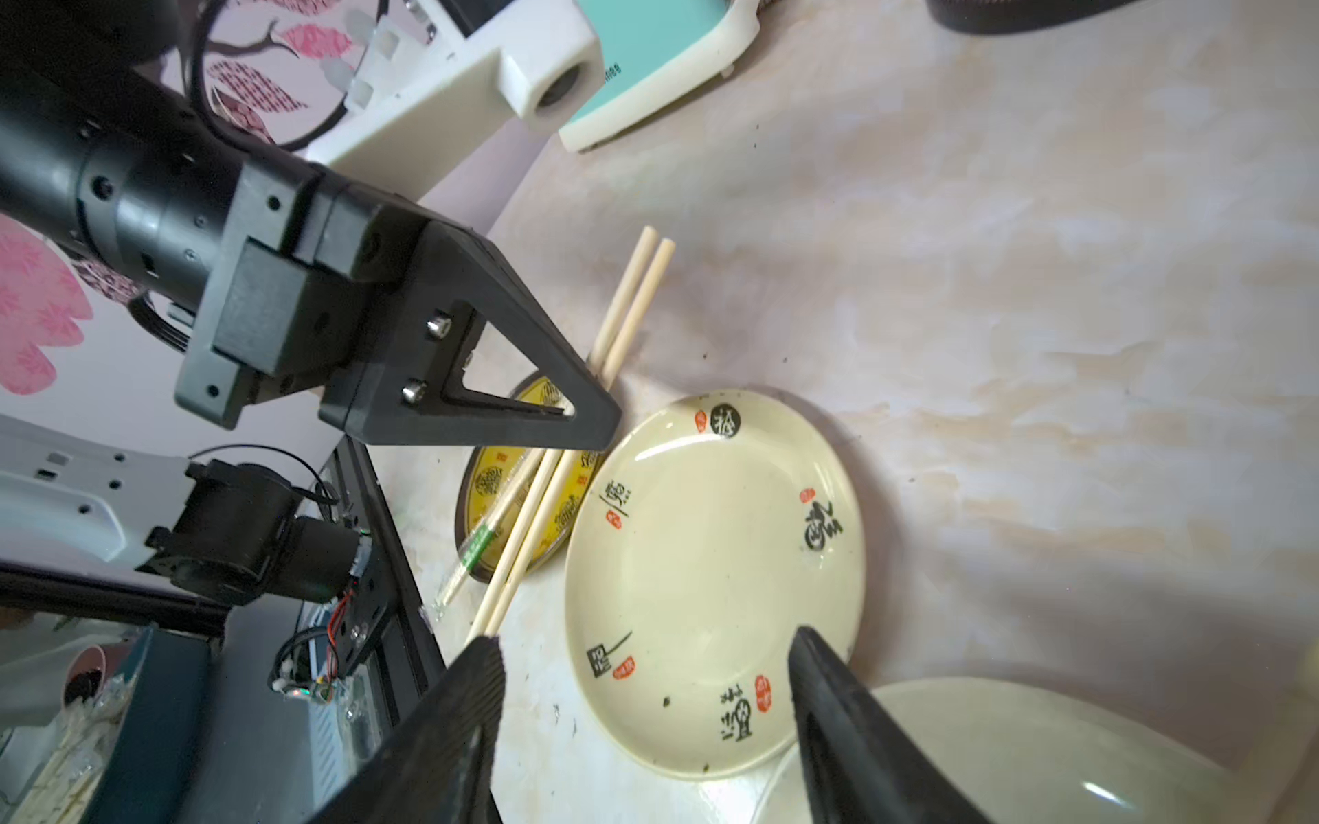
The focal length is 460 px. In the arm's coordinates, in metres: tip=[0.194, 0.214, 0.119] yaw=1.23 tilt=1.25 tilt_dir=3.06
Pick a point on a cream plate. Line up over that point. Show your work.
Cream plate: at (716, 547)
Going straight down, the gripper lands at: (834, 723)
Error right in the image ≈ -0.035 m
Error up in the image ≈ 0.066 m
Image right, in the arm's axes = (cos(yaw), sin(yaw)) = (cos(1.23), sin(1.23)) = (0.334, 0.942)
Image up, in the arm's axes = (-sin(yaw), cos(yaw)) = (-0.942, 0.334)
Move = error right * image right + error up * image up = -0.035 * (0.334, 0.942) + 0.066 * (-0.942, 0.334) = (-0.074, -0.011) m
New position = tip + move = (0.194, 0.214) + (-0.074, -0.011) = (0.120, 0.203) m
Length of the move = sqrt((-0.074)^2 + (-0.011)^2) = 0.075 m
Lined up already (within 0.02 m)? 0.075 >= 0.02, so no
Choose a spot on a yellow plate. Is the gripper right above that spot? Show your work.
Yellow plate: at (492, 461)
Going straight down, the gripper lands at: (834, 723)
Error right in the image ≈ -0.223 m
Error up in the image ≈ 0.177 m
Image right, in the arm's axes = (cos(yaw), sin(yaw)) = (cos(1.23), sin(1.23)) = (0.334, 0.942)
Image up, in the arm's axes = (-sin(yaw), cos(yaw)) = (-0.942, 0.334)
Move = error right * image right + error up * image up = -0.223 * (0.334, 0.942) + 0.177 * (-0.942, 0.334) = (-0.241, -0.151) m
New position = tip + move = (0.194, 0.214) + (-0.241, -0.151) = (-0.047, 0.063) m
Length of the move = sqrt((-0.241)^2 + (-0.151)^2) = 0.284 m
Lined up (within 0.02 m)? 0.284 >= 0.02, so no
